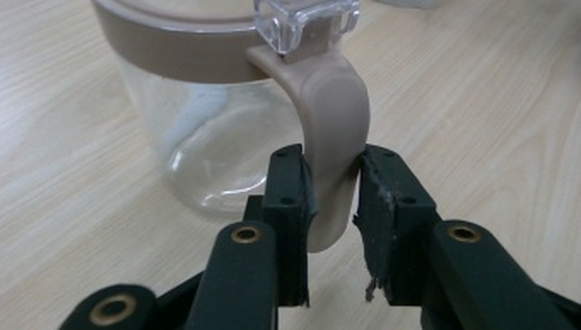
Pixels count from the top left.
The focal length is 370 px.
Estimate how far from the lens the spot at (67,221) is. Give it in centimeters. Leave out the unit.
15.7

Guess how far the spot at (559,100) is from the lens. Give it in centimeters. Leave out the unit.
21.8

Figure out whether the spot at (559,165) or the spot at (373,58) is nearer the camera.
spot at (559,165)

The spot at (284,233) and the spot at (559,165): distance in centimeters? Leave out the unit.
17.8

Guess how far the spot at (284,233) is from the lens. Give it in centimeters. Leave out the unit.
7.6

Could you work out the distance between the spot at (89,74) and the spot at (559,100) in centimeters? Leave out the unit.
27.9

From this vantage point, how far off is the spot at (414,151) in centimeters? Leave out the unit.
18.6

